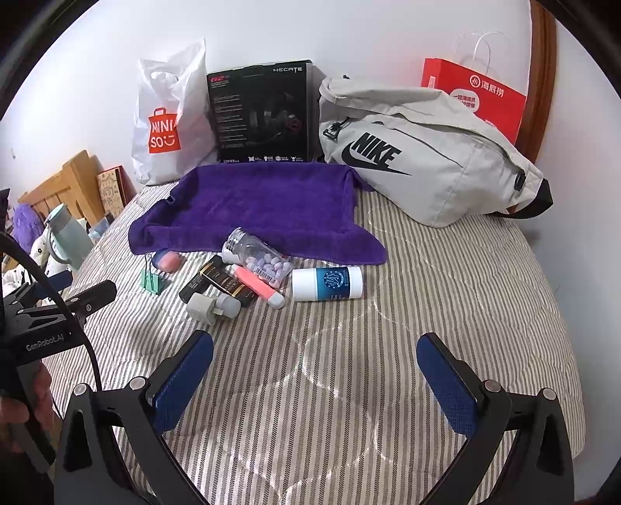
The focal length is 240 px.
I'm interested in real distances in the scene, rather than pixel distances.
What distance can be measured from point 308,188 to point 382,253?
19.8cm

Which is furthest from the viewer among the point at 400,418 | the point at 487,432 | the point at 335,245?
the point at 335,245

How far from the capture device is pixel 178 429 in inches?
6.53

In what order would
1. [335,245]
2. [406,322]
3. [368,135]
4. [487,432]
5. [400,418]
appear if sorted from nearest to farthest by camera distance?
[487,432] → [400,418] → [406,322] → [335,245] → [368,135]

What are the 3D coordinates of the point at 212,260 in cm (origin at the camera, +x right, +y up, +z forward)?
(-13.9, 0.6, 30.3)

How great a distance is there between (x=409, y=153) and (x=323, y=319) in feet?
0.878

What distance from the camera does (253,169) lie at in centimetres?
43.7

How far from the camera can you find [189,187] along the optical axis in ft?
1.360

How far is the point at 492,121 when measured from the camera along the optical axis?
32.7cm

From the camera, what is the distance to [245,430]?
0.174 metres

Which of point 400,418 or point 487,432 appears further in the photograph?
point 400,418

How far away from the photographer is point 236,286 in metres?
0.271

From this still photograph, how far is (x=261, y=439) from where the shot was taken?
16.8 cm

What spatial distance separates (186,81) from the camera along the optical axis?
327 millimetres

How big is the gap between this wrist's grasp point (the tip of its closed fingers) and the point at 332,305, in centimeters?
14.0

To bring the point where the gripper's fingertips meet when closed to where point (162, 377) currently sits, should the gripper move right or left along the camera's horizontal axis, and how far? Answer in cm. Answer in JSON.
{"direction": "left", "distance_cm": 5.7}

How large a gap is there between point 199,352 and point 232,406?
14.0 cm

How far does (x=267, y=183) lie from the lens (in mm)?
437

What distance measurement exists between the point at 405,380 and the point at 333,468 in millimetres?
110

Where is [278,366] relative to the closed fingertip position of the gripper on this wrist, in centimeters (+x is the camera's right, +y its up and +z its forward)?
(-3.7, -6.4, 8.9)

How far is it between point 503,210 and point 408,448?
489 millimetres

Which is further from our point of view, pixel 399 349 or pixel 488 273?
pixel 488 273

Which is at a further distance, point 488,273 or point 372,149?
point 372,149

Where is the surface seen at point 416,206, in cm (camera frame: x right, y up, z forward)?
(15.9, 9.2, 34.8)

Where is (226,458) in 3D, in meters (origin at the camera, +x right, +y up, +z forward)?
(-0.081, -0.176, 0.152)

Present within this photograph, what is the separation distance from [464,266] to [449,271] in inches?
1.31

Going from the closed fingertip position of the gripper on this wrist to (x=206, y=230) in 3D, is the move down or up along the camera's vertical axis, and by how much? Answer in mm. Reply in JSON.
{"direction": "up", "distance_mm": 83}
